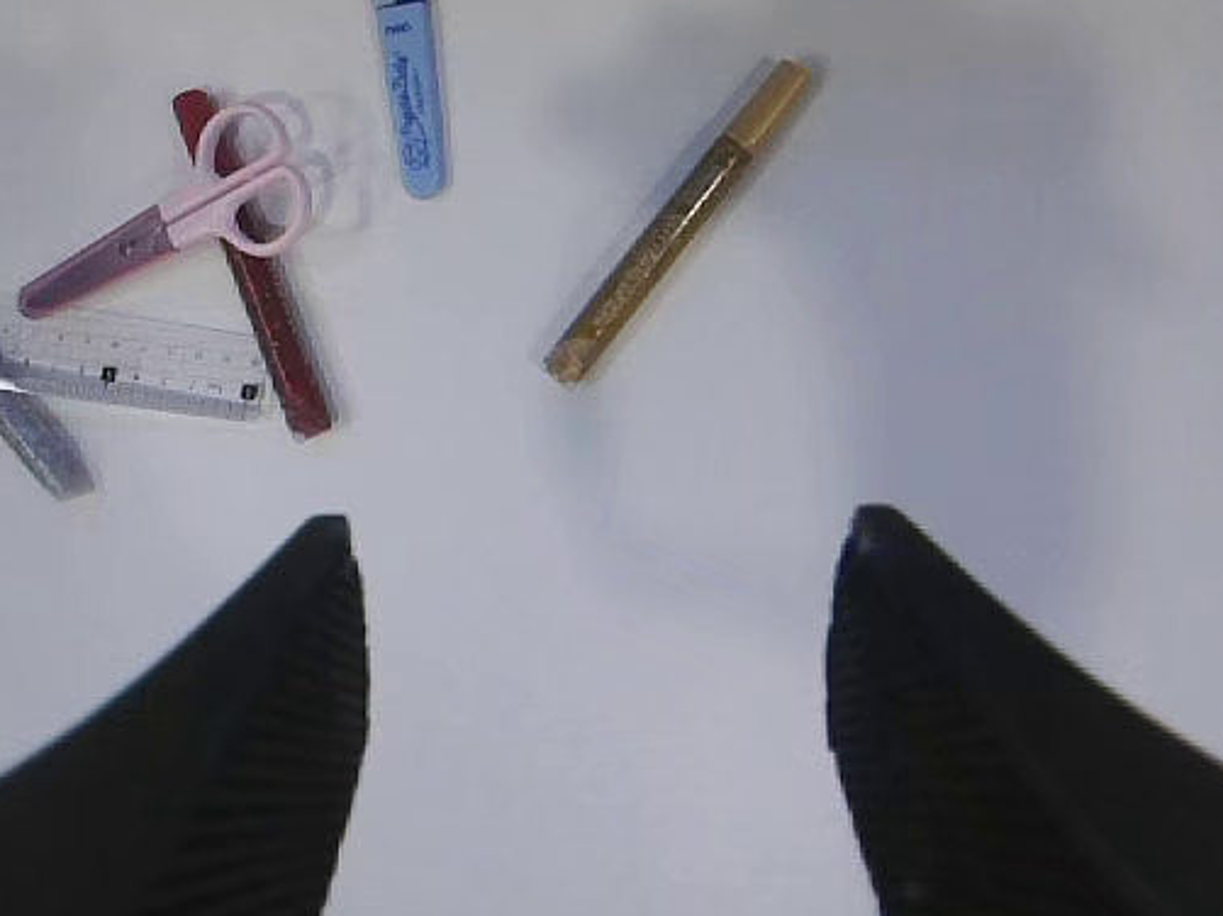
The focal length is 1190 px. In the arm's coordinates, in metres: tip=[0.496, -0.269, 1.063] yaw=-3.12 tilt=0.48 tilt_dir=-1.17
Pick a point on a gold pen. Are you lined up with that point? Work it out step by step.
Gold pen: at (683, 222)
Where the gripper would land: (732, 383)
Error right in the picture ~ -0.016 m
Error up in the picture ~ 0.052 m
Picture right, in the arm's axes = (cos(yaw), sin(yaw)) = (cos(-3.12), sin(-3.12)) = (-1.000, -0.022)
Picture up, in the arm's axes = (-sin(yaw), cos(yaw)) = (0.022, -1.000)
Move = error right * picture right + error up * picture up = -0.016 * (-1.000, -0.022) + 0.052 * (0.022, -1.000) = (0.017, -0.052) m
Goal = tip + move = (0.496, -0.269) + (0.017, -0.052) = (0.513, -0.321) m
Distance to move = sqrt(0.017**2 + (-0.052)**2) = 0.055 m
Lined up (within 0.02 m)? 0.055 >= 0.02, so no
